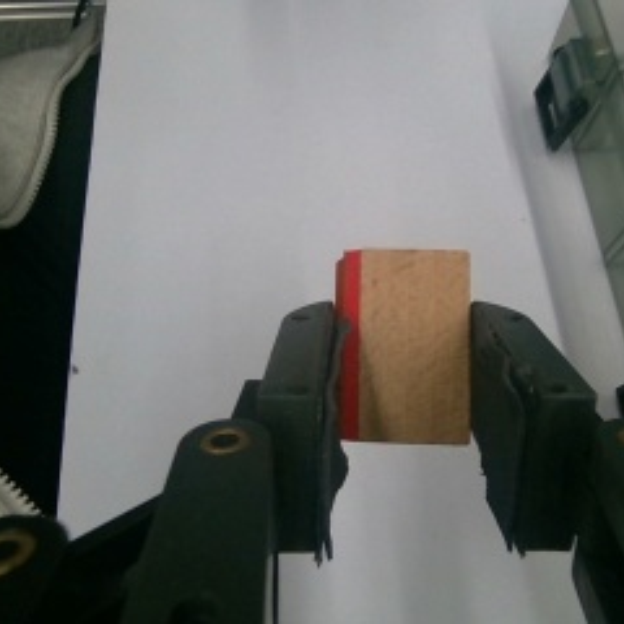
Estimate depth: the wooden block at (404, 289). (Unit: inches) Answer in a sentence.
The wooden block at (404, 289) lies at roughly 3.4 inches from the camera.

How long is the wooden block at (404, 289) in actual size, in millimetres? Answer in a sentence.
Along its longest axis, the wooden block at (404, 289) measures 29 millimetres.

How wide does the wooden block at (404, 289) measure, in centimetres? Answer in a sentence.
The wooden block at (404, 289) has a width of 1.9 centimetres.

